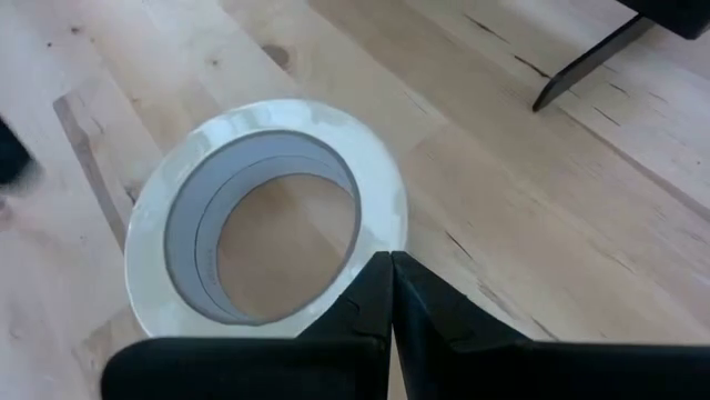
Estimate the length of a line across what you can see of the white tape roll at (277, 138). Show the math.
Real size: about 11.1 cm
Edges: (131, 218), (406, 218)
Size in pixels = 406 - 131 = 275 px
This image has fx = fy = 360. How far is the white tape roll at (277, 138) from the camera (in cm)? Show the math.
Depth = focal length * real size / size in pixels = 360 * 11.1 / 275 = 14.5 cm
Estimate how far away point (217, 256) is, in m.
0.176
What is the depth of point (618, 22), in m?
0.192
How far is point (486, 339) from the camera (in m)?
0.057
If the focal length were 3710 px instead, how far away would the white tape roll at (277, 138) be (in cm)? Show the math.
Depth = focal length * real size / size in pixels = 3710 * 11.1 / 275 = 149.7 cm
